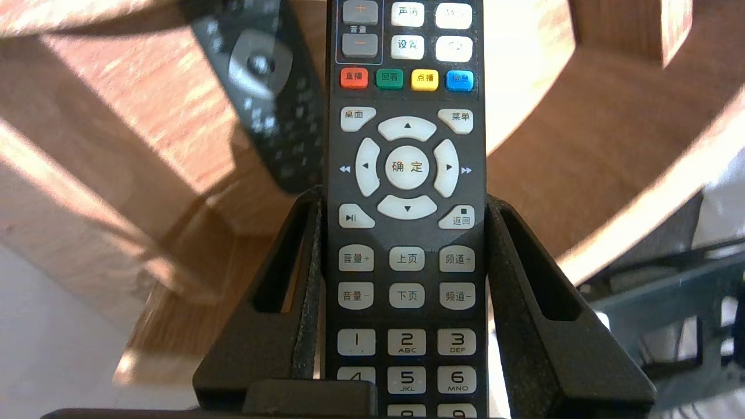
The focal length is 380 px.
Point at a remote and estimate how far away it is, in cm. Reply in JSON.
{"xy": [404, 185], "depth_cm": 9.5}
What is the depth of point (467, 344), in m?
0.093
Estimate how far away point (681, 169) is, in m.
0.157
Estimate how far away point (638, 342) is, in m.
0.304
